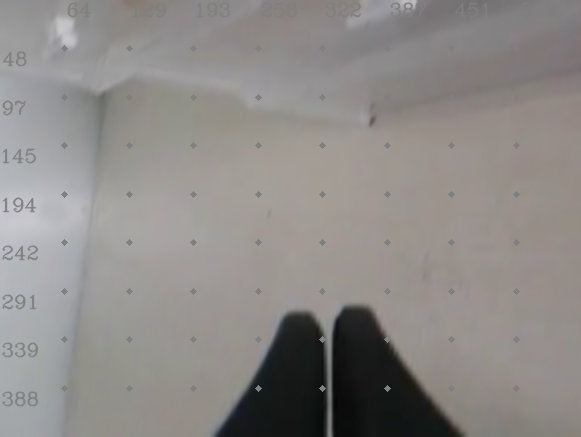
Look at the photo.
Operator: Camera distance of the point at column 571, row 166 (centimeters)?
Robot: 30.7 centimetres.
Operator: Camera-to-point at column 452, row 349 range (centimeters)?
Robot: 35.5 centimetres.
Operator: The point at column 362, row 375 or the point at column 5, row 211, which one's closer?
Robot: The point at column 362, row 375.
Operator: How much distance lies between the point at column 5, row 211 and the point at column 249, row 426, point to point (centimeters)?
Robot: 87.5 centimetres.
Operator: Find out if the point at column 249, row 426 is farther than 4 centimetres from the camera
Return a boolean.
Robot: True
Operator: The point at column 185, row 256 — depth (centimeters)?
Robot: 65.9 centimetres.
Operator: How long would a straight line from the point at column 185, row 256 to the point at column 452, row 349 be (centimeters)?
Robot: 34.2 centimetres.
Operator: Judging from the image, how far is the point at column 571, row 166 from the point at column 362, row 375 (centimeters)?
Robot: 23.6 centimetres.
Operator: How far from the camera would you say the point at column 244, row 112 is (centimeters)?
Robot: 59.3 centimetres.
